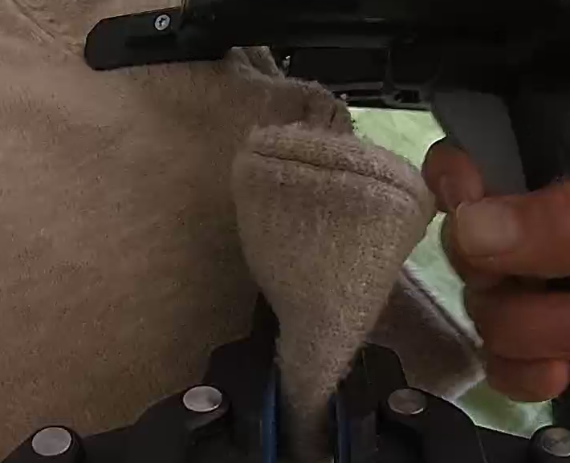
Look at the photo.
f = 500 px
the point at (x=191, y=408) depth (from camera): 0.078 m
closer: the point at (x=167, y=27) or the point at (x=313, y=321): the point at (x=313, y=321)
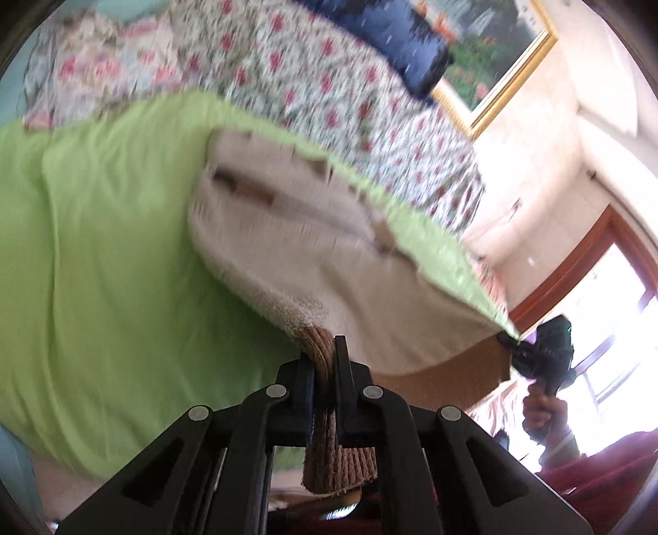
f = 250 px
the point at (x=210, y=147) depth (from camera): 0.361 m
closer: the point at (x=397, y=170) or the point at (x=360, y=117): the point at (x=360, y=117)
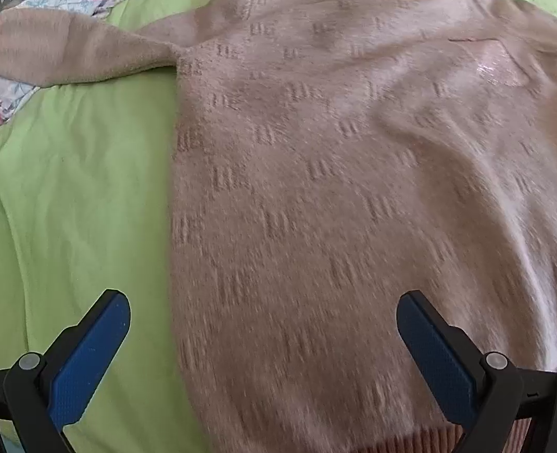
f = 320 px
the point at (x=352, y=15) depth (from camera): 0.287 m
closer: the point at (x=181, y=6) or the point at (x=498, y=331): the point at (x=498, y=331)
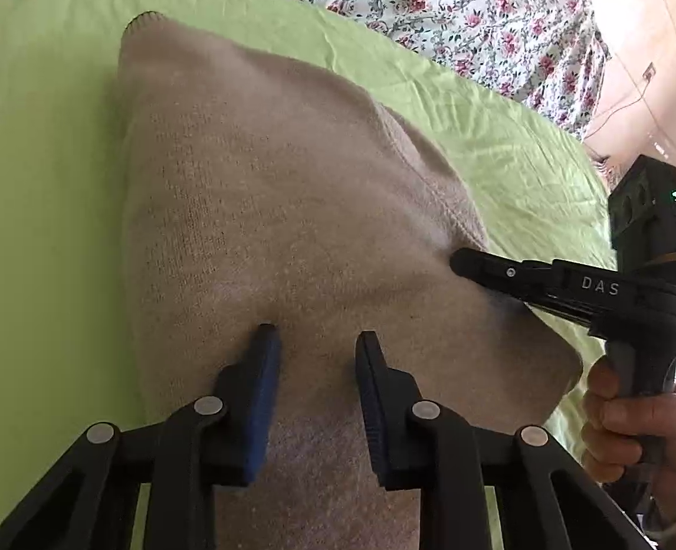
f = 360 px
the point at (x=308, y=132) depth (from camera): 0.176 m
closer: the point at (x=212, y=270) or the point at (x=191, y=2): the point at (x=212, y=270)
